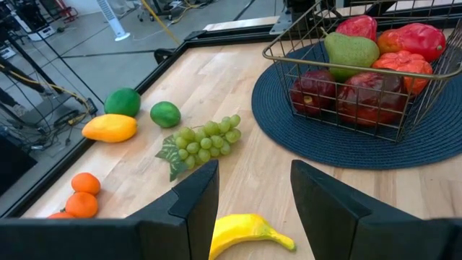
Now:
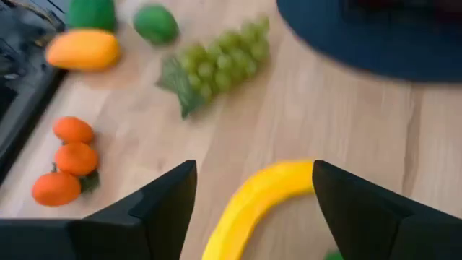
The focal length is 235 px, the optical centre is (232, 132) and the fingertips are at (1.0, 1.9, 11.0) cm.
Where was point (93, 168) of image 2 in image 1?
[92, 215]
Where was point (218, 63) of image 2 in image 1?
[201, 143]
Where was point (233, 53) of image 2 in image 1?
[213, 137]
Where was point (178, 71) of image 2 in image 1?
[173, 146]
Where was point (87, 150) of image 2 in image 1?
[92, 199]
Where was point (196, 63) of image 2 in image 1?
[186, 142]
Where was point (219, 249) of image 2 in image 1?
out of view
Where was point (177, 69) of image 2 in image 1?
[173, 145]
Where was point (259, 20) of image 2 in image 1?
[233, 117]
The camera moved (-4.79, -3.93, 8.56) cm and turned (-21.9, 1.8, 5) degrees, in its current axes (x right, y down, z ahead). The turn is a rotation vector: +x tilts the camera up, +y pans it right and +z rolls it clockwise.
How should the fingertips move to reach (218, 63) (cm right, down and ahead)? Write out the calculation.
In image 1: (201, 143)
Lens distortion: small
With the camera's turn undone = (201, 143) rotated by (21.9, -1.8, -5) degrees = (188, 53)
Shift in x = 188 − 218 = -30 px
Pixels from centre = 188 − 232 = -44 px
Depth = (focal length × move right − pixels from centre × move ahead) ÷ shift = (235 × (-4.79) − (-44) × 8.56) ÷ (-30) = (-1125.65 − (-376.64)) ÷ (-30) = -749.01 ÷ (-30) = 25.0 cm
Right of the camera = (x − centre x) × depth ÷ focal length = (218 − 232) × 25.0 ÷ 235 = -1.5 cm
Down from the camera = (y − centre y) × depth ÷ focal length = (63 − 132) × 25.0 ÷ 235 = -7.3 cm
From the fingertips = (right, down, depth) − fingertips = (-1.5, -7.3, 25.0) − (1.0, 1.9, 11.0) = (-2.5, -9.2, 14.0) cm
Between the fingers? no
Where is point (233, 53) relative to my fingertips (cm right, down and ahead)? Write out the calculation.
In image 1: (213, 137)
Lens distortion: small
With the camera's turn undone = (213, 137) rotated by (21.9, -1.8, -5) degrees = (200, 45)
Shift in x = 200 − 233 = -33 px
Pixels from centre = 200 − 232 = -32 px
Depth = (focal length × move right − pixels from centre × move ahead) ÷ shift = (235 × (-4.79) − (-32) × 8.56) ÷ (-33) = (-1125.65 − (-273.92)) ÷ (-33) = -851.73 ÷ (-33) = 25.8 cm
Right of the camera = (x − centre x) × depth ÷ focal length = (233 − 232) × 25.8 ÷ 235 = 0.1 cm
Down from the camera = (y − centre y) × depth ÷ focal length = (53 − 132) × 25.8 ÷ 235 = -8.7 cm
From the fingertips = (right, down, depth) − fingertips = (0.1, -8.7, 25.8) − (1.0, 1.9, 11.0) = (-0.9, -10.6, 14.8) cm
Between the fingers? no
